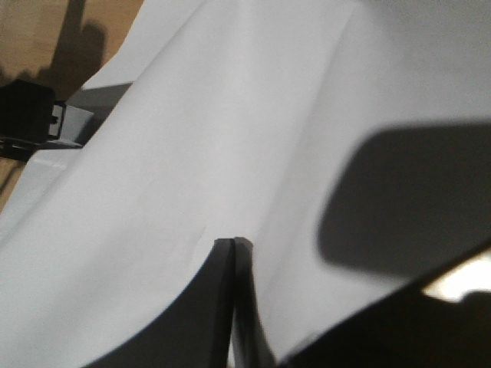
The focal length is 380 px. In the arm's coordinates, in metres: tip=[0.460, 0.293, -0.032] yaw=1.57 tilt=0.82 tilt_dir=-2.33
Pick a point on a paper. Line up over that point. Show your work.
Paper: pixel (192, 116)
Where the gripper would land: (246, 268)
Gap right in the image ≈ -0.041 m
Gap up in the image ≈ 0.062 m
Image right, in the arm's axes = (cos(yaw), sin(yaw)) = (cos(1.57), sin(1.57)) = (0.001, 1.000)
Image up, in the arm's axes = (-sin(yaw), cos(yaw)) = (-1.000, 0.001)
Move = gap right · image right + gap up · image up = -0.041 · (0.001, 1.000) + 0.062 · (-1.000, 0.001) = (-0.062, -0.041) m
New position = tip + move = (0.460, 0.293) + (-0.062, -0.041) = (0.398, 0.252) m
Distance to move = √((-0.062)² + (-0.041)²) = 0.074 m
Lined up before moving (within 0.02 m)? 0.074 ≥ 0.02, so no
